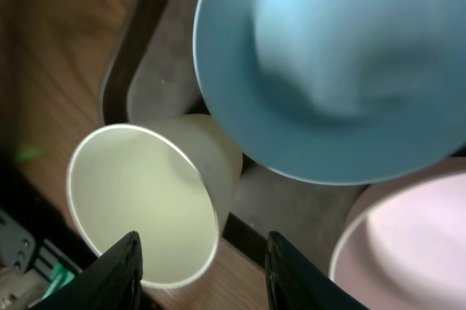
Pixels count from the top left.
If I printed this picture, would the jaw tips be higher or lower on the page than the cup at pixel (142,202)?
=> The jaw tips are lower in the picture.
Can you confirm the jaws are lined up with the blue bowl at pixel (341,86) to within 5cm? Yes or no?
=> No.
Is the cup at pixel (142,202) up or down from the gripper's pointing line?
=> Move the gripper down.
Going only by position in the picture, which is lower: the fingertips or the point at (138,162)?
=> In the picture, the fingertips appear lower than the point at (138,162).
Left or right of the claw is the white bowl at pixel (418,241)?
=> Looks like right.
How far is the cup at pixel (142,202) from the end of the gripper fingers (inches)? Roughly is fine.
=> The gap is 3in.
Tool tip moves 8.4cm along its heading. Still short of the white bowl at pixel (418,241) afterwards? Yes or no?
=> No.
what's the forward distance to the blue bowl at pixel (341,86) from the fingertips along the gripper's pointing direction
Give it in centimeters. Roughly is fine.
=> The blue bowl at pixel (341,86) is 8cm ahead.
